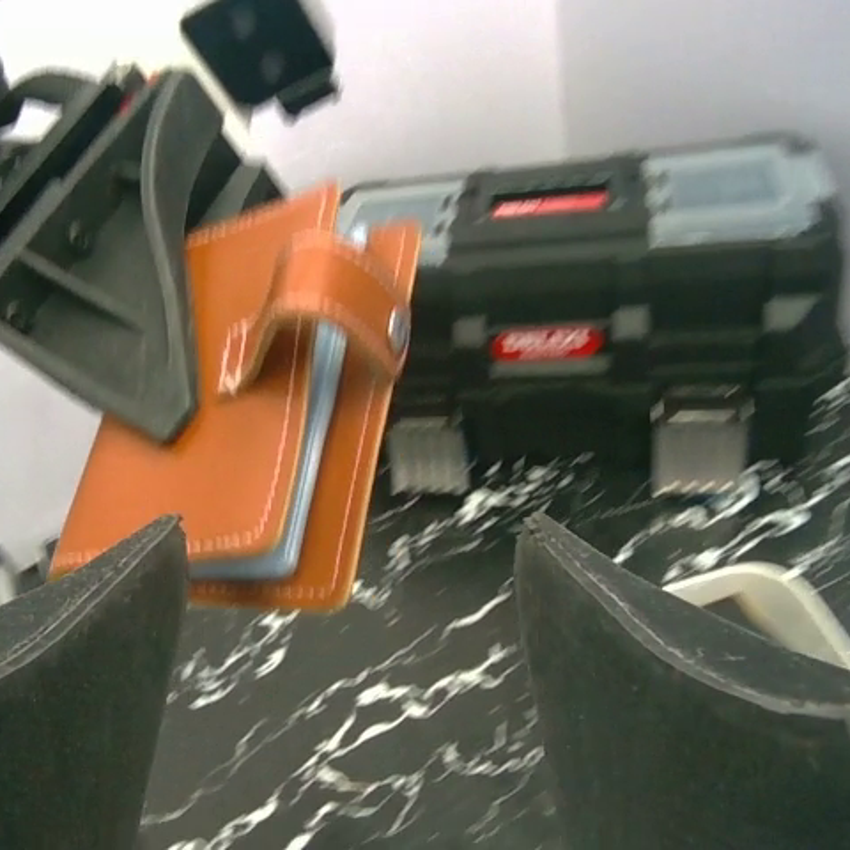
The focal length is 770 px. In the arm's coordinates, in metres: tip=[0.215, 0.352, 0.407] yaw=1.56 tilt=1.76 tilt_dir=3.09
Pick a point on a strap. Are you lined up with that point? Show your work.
Strap: pixel (333, 287)
Spot straight below the gripper: (361, 564)
Gap right in the image ≈ 0.006 m (measured parallel to the ground, though from here the point appears left of the landing spot)
Gap up in the image ≈ 0.035 m
Image right, in the arm's axes = (cos(yaw), sin(yaw)) = (cos(1.56), sin(1.56)) = (0.011, 1.000)
Image up, in the arm's axes = (-sin(yaw), cos(yaw)) = (-1.000, 0.011)
Move = gap right × image right + gap up × image up = 0.006 × (0.011, 1.000) + 0.035 × (-1.000, 0.011) = (-0.035, 0.006) m
Target = tip + move = (0.215, 0.352) + (-0.035, 0.006) = (0.180, 0.358) m
Distance to move = √((-0.035)² + 0.006²) = 0.036 m
Lined up (within 0.02 m)? 0.036 ≥ 0.02, so no
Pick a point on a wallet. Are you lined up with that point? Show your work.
Wallet: pixel (261, 477)
Spot straight below the gripper: (361, 564)
Gap right in the image ≈ -0.017 m
Gap up in the image ≈ 0.014 m
Image right, in the arm's axes = (cos(yaw), sin(yaw)) = (cos(1.56), sin(1.56)) = (0.011, 1.000)
Image up, in the arm's axes = (-sin(yaw), cos(yaw)) = (-1.000, 0.011)
Move = gap right × image right + gap up × image up = -0.017 × (0.011, 1.000) + 0.014 × (-1.000, 0.011) = (-0.014, -0.017) m
Target = tip + move = (0.215, 0.352) + (-0.014, -0.017) = (0.201, 0.335) m
Distance to move = √((-0.014)² + (-0.017)²) = 0.022 m
Lined up (within 0.02 m)? 0.022 ≥ 0.02, so no
